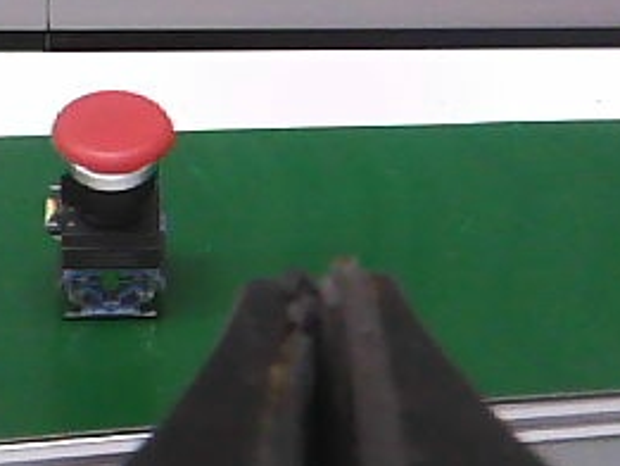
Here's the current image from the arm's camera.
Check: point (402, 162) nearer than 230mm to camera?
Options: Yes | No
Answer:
No
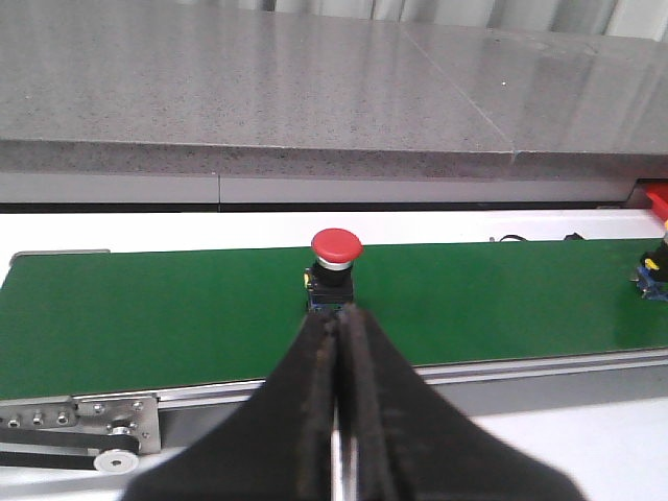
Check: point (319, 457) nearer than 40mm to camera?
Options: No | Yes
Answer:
No
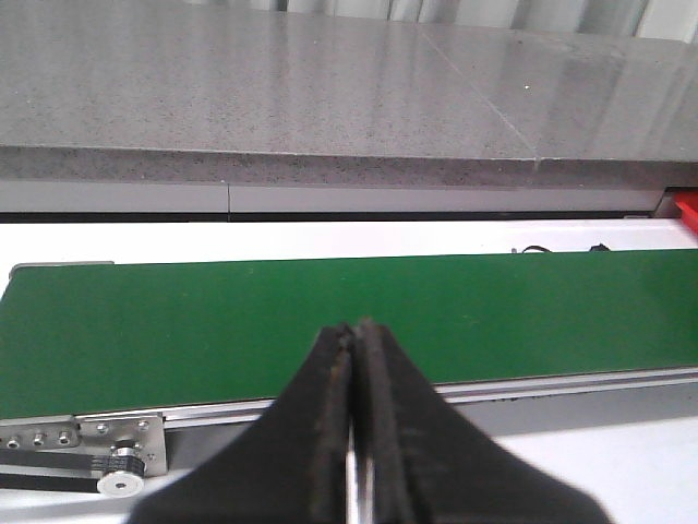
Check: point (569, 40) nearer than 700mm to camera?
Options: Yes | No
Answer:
No
